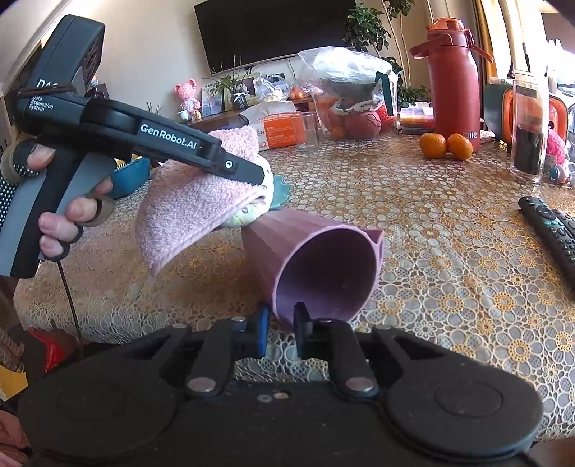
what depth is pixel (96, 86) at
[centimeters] 190.8 cm.
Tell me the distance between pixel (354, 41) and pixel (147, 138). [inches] 73.2 in.
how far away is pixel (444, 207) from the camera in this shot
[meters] 0.271 m.
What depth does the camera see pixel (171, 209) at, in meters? 0.174 m.
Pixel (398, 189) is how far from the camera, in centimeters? 32.6 cm.
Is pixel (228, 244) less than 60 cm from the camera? Yes.
